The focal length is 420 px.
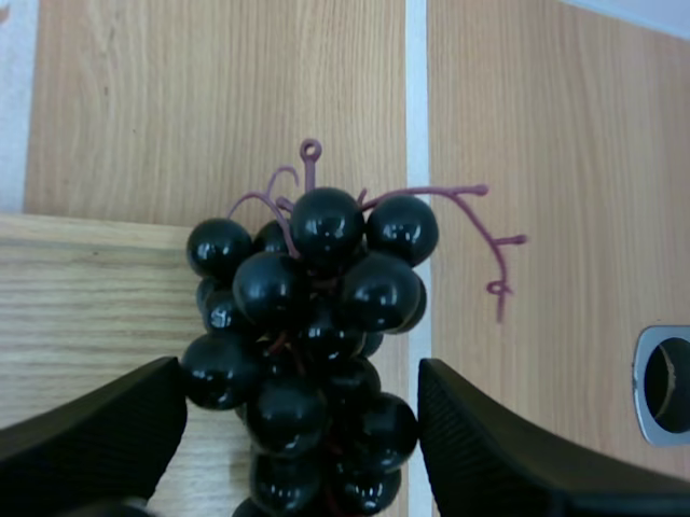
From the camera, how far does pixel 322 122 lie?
18.6 centimetres

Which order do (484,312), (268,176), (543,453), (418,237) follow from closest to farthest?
1. (543,453)
2. (418,237)
3. (268,176)
4. (484,312)

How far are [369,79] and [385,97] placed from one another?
11 mm

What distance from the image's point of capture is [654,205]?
250 millimetres

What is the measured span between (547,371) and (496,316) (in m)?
0.04

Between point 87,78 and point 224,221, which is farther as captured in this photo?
point 87,78

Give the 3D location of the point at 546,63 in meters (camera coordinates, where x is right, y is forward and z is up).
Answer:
(0.110, 0.231, 0.111)

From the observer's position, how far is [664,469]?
0.774 ft

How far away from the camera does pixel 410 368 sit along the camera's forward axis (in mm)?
190

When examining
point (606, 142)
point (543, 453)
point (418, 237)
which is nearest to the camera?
point (543, 453)

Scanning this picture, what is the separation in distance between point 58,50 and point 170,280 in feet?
0.32

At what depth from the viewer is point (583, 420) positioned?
0.22 m

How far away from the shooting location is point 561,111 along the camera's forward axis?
23.1 centimetres

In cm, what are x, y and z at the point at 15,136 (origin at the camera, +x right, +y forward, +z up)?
(-11.9, 14.8, 4.5)

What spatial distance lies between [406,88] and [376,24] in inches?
1.33

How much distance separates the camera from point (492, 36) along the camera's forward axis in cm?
22.0

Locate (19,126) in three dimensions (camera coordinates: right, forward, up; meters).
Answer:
(-0.118, 0.148, 0.049)

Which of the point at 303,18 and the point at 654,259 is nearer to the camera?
the point at 303,18

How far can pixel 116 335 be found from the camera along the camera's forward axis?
146 mm

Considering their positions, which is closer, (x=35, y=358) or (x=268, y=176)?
(x=35, y=358)

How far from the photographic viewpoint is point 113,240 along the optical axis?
135 mm

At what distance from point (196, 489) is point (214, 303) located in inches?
3.22

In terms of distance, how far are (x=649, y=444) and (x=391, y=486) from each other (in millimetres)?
207
